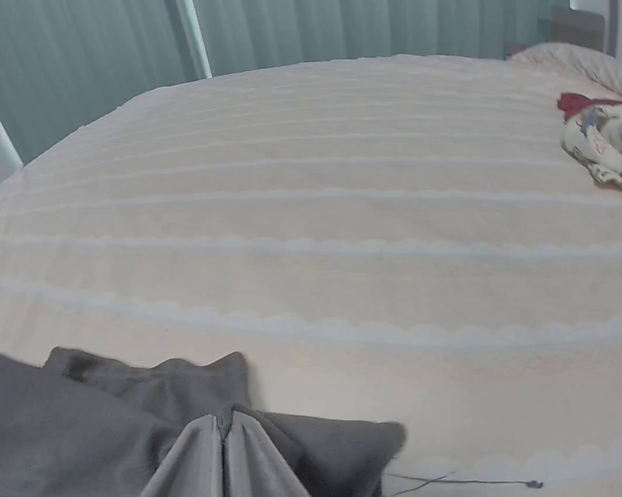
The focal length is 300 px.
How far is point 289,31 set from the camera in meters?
1.197

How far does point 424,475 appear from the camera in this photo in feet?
0.385

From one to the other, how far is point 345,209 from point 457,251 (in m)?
0.099

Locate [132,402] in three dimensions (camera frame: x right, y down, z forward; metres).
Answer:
(-0.080, 0.074, 0.115)

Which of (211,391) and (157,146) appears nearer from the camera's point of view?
(211,391)

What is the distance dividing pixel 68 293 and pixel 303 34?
4.650 ft

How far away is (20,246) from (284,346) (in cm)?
35.5

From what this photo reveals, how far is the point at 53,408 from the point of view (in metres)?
0.101

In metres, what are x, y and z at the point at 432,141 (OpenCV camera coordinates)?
(0.158, -0.132, 0.383)

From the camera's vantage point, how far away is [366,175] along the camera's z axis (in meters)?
0.319

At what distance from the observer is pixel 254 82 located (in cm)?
81.8

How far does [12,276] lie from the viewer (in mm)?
217

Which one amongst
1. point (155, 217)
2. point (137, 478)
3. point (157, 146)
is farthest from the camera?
point (157, 146)

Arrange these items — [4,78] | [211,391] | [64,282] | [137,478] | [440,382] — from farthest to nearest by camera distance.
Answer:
[4,78], [64,282], [440,382], [211,391], [137,478]

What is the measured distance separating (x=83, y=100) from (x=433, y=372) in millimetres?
1994

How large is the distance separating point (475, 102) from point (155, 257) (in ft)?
1.945

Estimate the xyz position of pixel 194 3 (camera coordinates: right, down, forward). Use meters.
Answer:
(-0.433, -1.111, 1.073)

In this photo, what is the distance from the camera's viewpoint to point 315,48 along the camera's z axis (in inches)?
49.13

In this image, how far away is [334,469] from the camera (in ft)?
0.324

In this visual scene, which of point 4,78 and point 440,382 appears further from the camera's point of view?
point 4,78

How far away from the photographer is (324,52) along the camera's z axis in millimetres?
1260

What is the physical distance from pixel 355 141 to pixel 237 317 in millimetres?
292

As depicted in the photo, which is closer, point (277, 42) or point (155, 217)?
point (155, 217)
